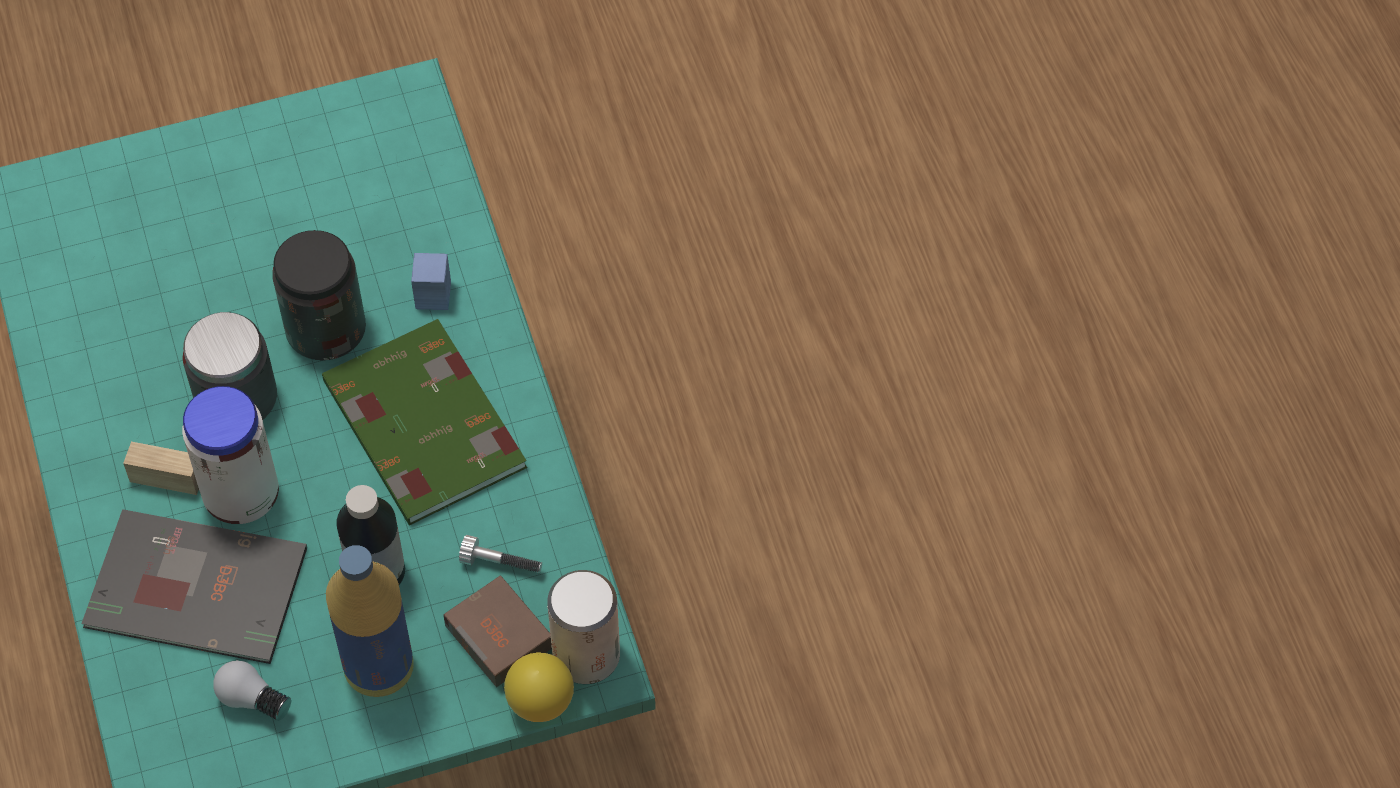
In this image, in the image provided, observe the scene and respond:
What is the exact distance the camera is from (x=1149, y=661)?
353.1cm

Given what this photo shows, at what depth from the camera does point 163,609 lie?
9.291 feet

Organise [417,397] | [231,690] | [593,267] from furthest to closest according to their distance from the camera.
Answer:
[593,267] → [417,397] → [231,690]

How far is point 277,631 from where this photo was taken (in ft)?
9.250

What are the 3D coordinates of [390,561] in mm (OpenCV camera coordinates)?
(-302, 164, 2805)

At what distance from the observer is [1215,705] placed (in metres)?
3.501

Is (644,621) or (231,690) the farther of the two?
(644,621)

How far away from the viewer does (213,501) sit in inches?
112.38

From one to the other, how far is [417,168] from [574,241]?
2.459 feet

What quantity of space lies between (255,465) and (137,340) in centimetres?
27.7

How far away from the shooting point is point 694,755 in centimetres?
346.7

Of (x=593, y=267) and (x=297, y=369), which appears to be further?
(x=593, y=267)

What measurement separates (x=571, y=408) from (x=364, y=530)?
3.235 feet

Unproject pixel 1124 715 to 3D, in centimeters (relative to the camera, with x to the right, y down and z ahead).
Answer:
(51.6, 39.1, 349.4)

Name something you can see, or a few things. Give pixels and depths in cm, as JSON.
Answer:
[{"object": "box", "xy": [497, 629], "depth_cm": 280.0}, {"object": "book", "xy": [195, 586], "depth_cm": 284.5}]

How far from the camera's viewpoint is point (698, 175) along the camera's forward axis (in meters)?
3.910

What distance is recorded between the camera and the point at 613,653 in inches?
109.10

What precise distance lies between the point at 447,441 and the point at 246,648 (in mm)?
297
